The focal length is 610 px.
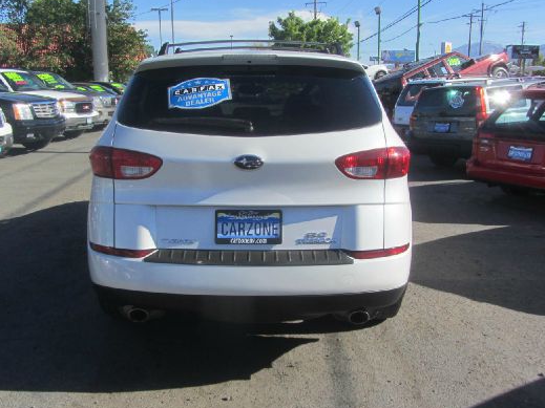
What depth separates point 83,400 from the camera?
3.25 metres

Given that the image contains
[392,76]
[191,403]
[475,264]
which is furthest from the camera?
[392,76]

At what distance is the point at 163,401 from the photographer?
129 inches

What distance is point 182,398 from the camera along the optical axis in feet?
10.8

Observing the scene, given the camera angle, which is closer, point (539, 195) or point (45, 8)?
point (539, 195)

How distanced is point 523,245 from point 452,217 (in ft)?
4.51

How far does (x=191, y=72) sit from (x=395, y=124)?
1283cm

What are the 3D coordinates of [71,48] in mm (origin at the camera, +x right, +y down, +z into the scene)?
(-11729, -9090, 35469)

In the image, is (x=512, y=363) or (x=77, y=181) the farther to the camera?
(x=77, y=181)

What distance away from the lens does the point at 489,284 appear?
514 cm

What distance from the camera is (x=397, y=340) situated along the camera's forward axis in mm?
4051

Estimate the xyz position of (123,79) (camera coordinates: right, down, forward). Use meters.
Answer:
(-9.22, -7.72, 37.58)

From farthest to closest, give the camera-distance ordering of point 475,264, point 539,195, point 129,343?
point 539,195
point 475,264
point 129,343

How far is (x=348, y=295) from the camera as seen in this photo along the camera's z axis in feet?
10.6

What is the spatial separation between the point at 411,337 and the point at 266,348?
0.98 m

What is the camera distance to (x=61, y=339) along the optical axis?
3.98m

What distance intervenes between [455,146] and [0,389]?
9.21 metres

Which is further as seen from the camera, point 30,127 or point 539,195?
point 30,127

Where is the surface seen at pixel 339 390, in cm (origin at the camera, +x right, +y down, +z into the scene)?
(37, 104, 340)

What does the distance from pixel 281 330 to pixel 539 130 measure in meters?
5.16

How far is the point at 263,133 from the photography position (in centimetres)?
326

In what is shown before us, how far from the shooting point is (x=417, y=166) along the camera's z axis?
1220 cm

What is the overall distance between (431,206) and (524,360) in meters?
4.66
